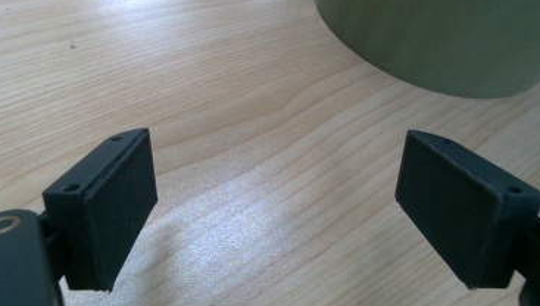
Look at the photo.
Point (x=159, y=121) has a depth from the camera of 6 in.
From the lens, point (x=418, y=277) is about 5 in away.
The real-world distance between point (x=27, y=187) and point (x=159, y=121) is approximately 2 in.
